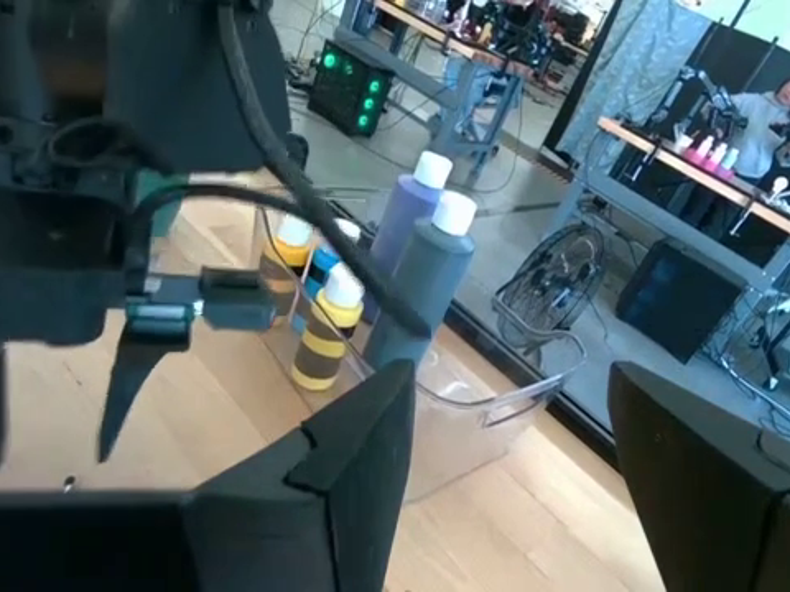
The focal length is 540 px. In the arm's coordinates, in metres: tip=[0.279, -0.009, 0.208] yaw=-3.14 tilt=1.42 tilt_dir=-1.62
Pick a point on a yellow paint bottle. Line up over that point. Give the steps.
Yellow paint bottle: pixel (333, 318)
Spot straight below the gripper: below the picture
Gap right in the picture ≈ -0.051 m
Gap up in the picture ≈ 0.227 m
Picture right, in the arm's axes = (cos(yaw), sin(yaw)) = (cos(-3.14), sin(-3.14)) = (-1.000, -0.002)
Picture up, in the arm's axes = (-sin(yaw), cos(yaw)) = (0.002, -1.000)
Move = gap right · picture right + gap up · picture up = -0.051 · (-1.000, -0.002) + 0.227 · (0.002, -1.000) = (0.051, -0.227) m
Goal = tip + move = (0.279, -0.009) + (0.051, -0.227) = (0.330, -0.236) m
Length of the move = √(0.051² + (-0.227)²) = 0.233 m
Already lined up (within 0.02 m)? 0.233 ≥ 0.02, so no
